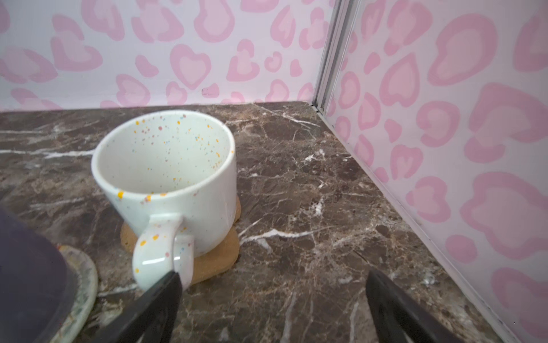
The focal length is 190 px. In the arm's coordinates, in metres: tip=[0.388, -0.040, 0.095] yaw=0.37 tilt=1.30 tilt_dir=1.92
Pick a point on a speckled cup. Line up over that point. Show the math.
Speckled cup: pixel (164, 160)
Where the gripper would land: (261, 325)
Offset right in the image ≈ -0.084 m
Offset up in the image ≈ 0.083 m
Image right, in the arm's axes = (cos(yaw), sin(yaw)) = (cos(0.37), sin(0.37)) = (0.932, 0.362)
Image up, in the arm's axes = (-sin(yaw), cos(yaw)) = (-0.362, 0.932)
Move = offset right · image right + offset up · image up = -0.084 · (0.932, 0.362) + 0.083 · (-0.362, 0.932) = (-0.108, 0.047) m
Target = tip + move = (0.388, -0.040) + (-0.108, 0.047) = (0.280, 0.007) m
Distance to move = √((-0.108)² + 0.047²) = 0.118 m
Lined up before the move (within 0.02 m)? 0.118 ≥ 0.02, so no
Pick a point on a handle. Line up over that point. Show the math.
Handle: pixel (164, 248)
Where the gripper would land: (261, 325)
Offset right in the image ≈ -0.051 m
Offset up in the image ≈ 0.009 m
Image right, in the arm's axes = (cos(yaw), sin(yaw)) = (cos(0.37), sin(0.37)) = (0.932, 0.362)
Image up, in the arm's axes = (-sin(yaw), cos(yaw)) = (-0.362, 0.932)
Move = offset right · image right + offset up · image up = -0.051 · (0.932, 0.362) + 0.009 · (-0.362, 0.932) = (-0.051, -0.010) m
Target = tip + move = (0.388, -0.040) + (-0.051, -0.010) = (0.337, -0.050) m
Distance to move = √((-0.051)² + (-0.010)²) = 0.052 m
Lined up before the move (within 0.02 m)? 0.052 ≥ 0.02, so no
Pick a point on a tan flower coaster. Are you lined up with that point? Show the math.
Tan flower coaster: pixel (215, 262)
Where the gripper would land: (261, 325)
Offset right in the image ≈ -0.044 m
Offset up in the image ≈ 0.043 m
Image right, in the arm's axes = (cos(yaw), sin(yaw)) = (cos(0.37), sin(0.37)) = (0.932, 0.362)
Image up, in the arm's axes = (-sin(yaw), cos(yaw)) = (-0.362, 0.932)
Move = offset right · image right + offset up · image up = -0.044 · (0.932, 0.362) + 0.043 · (-0.362, 0.932) = (-0.057, 0.024) m
Target = tip + move = (0.388, -0.040) + (-0.057, 0.024) = (0.331, -0.016) m
Distance to move = √((-0.057)² + 0.024²) = 0.062 m
Lined up (within 0.02 m)? 0.062 ≥ 0.02, so no
